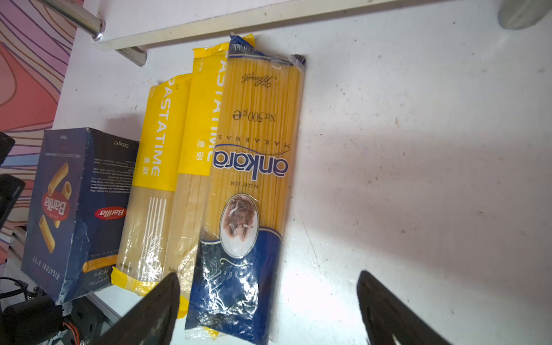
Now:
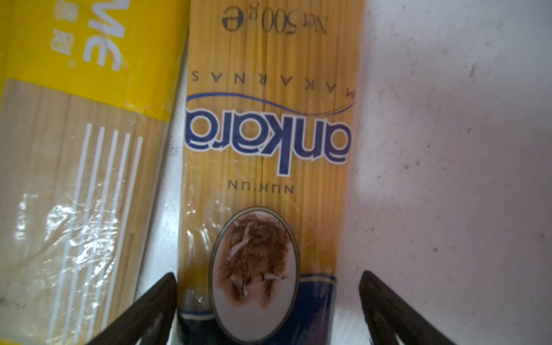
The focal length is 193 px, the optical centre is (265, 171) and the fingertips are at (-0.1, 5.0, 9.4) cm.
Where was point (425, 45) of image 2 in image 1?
[364, 114]
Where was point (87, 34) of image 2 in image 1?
[208, 151]
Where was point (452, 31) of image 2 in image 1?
[378, 104]
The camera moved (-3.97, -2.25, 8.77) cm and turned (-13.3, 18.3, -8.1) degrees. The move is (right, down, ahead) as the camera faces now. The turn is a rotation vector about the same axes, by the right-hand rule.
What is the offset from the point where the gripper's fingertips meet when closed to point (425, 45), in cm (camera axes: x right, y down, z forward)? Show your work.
Same point in image 1: (364, 114)
Lens distortion: small
With the camera's turn undone = (364, 114) rotated by (13.3, -18.3, 8.1) degrees = (310, 81)
Shift in x = 310 - 425 = -115 px
Pixels from centre = 310 - 265 = 45 px
Depth = (focal length * move right - pixels from centre * move ahead) / shift = (193 * (-3.97) - 45 * 8.77) / (-115) = (-766.21 - 394.65) / (-115) = -1160.86 / (-115) = 10.1 cm
Right of the camera ≈ 8.4 cm
Down from the camera ≈ -6.2 cm
From the fingertips = (right, down, depth) - fingertips = (8.4, -6.2, 10.1) - (-0.1, 5.0, 9.4) = (8.5, -11.2, 0.7) cm
Would closing now pinch that exact spot? no
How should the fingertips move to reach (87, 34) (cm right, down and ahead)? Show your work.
Same point in image 1: (208, 151)
Lens distortion: small, but non-square pixels can throw off triangulation
Estimated depth ≈ 8.9 cm
Right of the camera ≈ -8.1 cm
Down from the camera ≈ -5.9 cm
From the fingertips = (right, down, depth) - fingertips = (-8.1, -5.9, 8.9) - (-0.1, 5.0, 9.4) = (-8.0, -10.9, -0.5) cm
Would closing now pinch that exact spot? no
